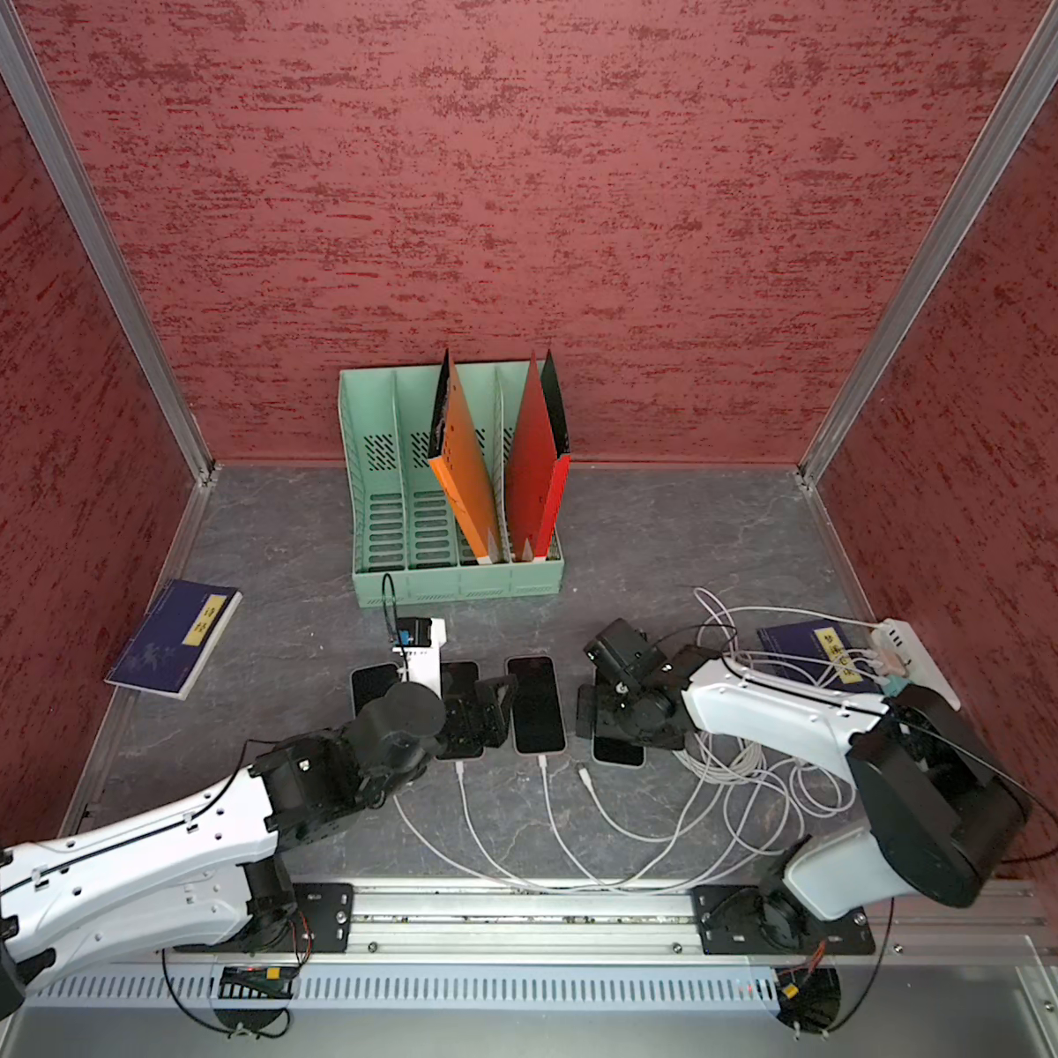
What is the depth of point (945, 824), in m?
0.440
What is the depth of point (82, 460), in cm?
89.6
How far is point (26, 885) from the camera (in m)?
0.434
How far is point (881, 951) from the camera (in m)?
0.729
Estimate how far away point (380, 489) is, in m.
1.152
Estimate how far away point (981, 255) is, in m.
0.865
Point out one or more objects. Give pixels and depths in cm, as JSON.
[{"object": "green plastic file organizer", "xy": [411, 545], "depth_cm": 111.2}, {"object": "orange folder", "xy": [458, 465], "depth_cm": 85.8}]
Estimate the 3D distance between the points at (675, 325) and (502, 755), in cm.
71.8
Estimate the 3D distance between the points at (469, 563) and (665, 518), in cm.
40.3
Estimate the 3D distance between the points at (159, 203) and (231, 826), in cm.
82.5
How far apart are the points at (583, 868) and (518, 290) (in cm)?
81.4
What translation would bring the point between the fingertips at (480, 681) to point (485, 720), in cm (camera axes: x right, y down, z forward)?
0.4, 1.7, -9.6
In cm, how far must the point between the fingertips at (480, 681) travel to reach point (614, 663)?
15.6
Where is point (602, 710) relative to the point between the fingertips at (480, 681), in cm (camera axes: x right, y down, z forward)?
15.6, 5.4, 6.7
